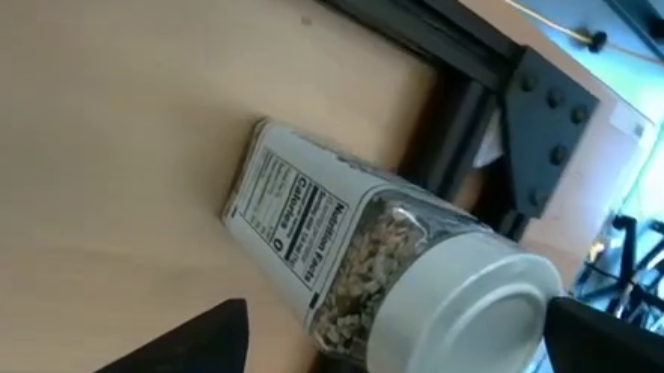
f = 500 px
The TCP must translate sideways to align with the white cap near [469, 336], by 15 mm right.
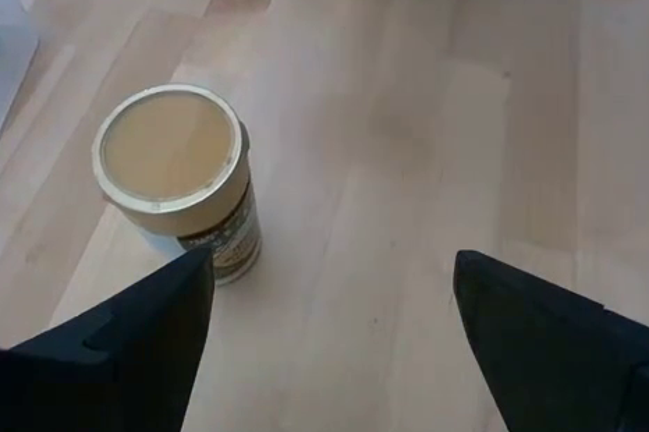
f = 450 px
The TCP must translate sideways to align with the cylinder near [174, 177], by 51 mm left.
